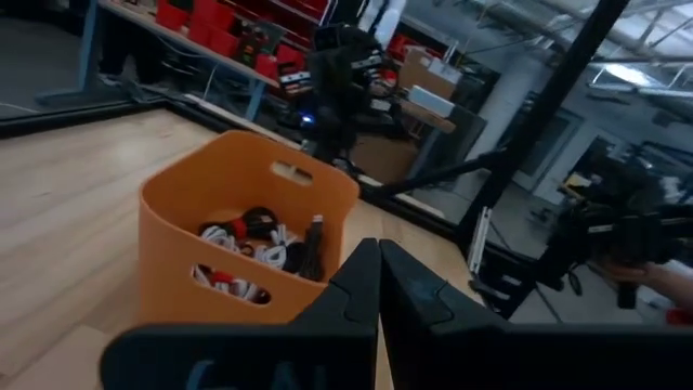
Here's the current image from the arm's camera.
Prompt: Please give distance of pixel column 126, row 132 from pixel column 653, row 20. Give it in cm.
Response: They're about 557 centimeters apart.

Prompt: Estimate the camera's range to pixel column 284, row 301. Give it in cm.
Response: 26 centimeters or so.

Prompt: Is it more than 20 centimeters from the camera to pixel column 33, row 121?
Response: Yes

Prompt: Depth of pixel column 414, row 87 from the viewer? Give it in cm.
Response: It's about 248 centimeters away.

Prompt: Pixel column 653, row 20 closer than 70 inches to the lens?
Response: No

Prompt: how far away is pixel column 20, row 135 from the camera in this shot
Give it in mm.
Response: Maybe 455 millimeters.

